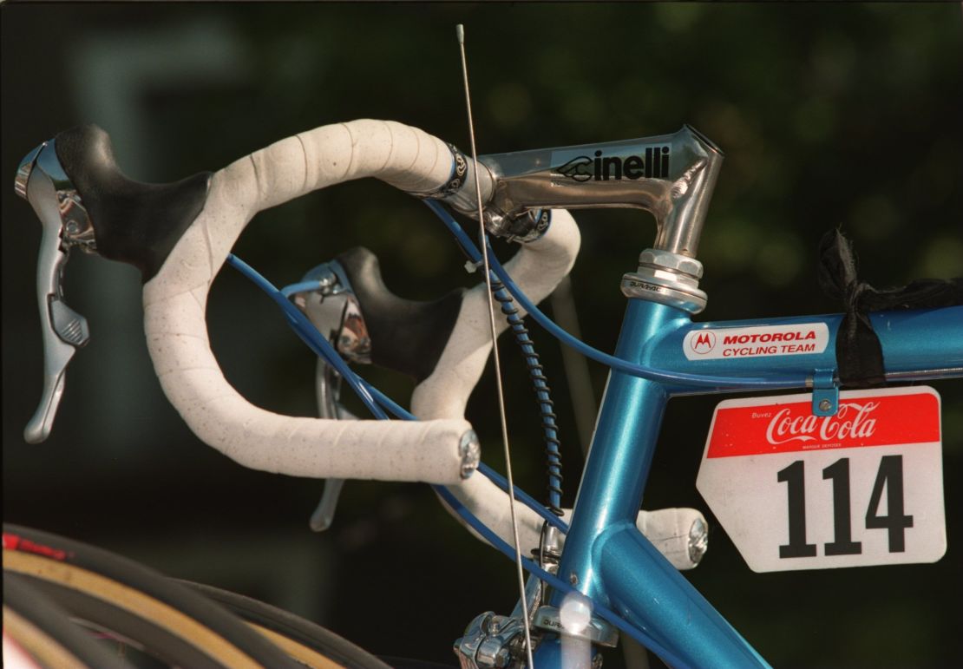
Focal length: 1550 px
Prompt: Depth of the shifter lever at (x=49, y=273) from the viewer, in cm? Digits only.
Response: 73.9

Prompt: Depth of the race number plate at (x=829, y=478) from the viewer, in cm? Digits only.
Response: 79.1

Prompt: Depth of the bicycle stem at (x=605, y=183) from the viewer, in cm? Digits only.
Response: 80.0

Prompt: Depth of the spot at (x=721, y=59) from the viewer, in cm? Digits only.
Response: 100.5

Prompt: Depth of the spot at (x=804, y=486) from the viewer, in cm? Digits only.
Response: 79.4

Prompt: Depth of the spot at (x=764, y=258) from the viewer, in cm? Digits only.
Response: 102.6

